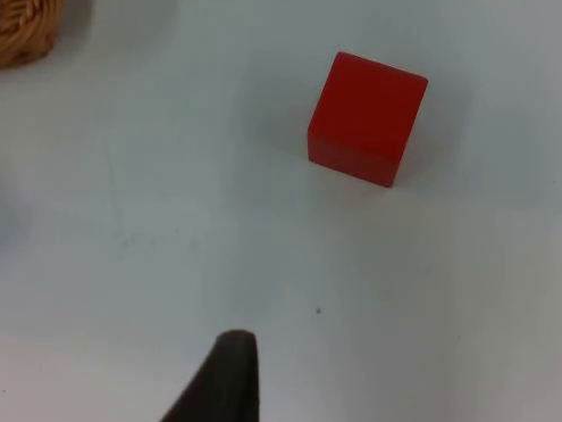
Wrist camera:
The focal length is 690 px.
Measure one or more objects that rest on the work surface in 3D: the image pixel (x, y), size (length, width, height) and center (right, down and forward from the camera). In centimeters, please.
red cube: [362, 122], [4.9, 4.8, 4.9], [4.4, -4.5, 36.6] cm

